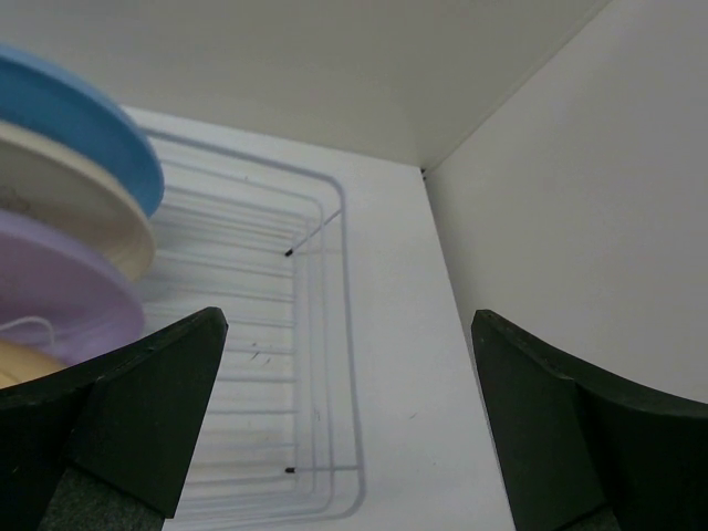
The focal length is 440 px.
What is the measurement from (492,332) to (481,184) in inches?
21.30

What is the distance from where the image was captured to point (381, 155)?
0.66 m

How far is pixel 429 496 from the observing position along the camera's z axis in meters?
0.47

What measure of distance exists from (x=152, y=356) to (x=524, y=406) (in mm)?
88

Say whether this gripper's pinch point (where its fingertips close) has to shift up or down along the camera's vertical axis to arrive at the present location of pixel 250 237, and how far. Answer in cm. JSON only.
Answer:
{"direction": "up", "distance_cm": 4.8}

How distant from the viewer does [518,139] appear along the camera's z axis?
578mm

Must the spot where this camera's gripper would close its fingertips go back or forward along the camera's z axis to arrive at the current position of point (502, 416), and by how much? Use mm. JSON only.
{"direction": "back", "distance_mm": 34}

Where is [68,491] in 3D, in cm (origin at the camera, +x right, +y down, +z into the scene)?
(-5.2, 4.0, 7.6)

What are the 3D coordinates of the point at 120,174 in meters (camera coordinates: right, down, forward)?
(-0.188, -0.068, 0.332)

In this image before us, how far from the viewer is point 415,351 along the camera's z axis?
0.55m

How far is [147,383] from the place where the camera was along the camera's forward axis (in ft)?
0.33

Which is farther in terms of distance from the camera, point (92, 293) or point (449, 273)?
point (449, 273)

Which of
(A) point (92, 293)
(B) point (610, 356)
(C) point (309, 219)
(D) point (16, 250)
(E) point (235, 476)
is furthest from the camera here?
(C) point (309, 219)

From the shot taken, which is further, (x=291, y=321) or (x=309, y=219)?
(x=309, y=219)

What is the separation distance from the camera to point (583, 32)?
0.50 meters

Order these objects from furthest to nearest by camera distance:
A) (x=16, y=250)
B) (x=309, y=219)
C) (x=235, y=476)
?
(x=309, y=219)
(x=235, y=476)
(x=16, y=250)

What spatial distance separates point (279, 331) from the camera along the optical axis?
0.47 m

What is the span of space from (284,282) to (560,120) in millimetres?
386

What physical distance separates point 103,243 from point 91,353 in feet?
0.27

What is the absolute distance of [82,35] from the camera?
40.9 centimetres

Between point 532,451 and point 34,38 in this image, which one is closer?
point 532,451

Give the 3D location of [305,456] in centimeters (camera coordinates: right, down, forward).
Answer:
(-5.7, 19.1, 42.7)

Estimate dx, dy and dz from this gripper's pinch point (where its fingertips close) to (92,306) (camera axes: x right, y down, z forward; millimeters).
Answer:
(-178, 11, 142)

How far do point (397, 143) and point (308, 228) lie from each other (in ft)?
0.67

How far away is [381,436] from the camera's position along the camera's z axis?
0.48m

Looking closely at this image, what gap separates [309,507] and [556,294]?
0.36m

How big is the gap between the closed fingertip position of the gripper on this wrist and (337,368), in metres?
0.35
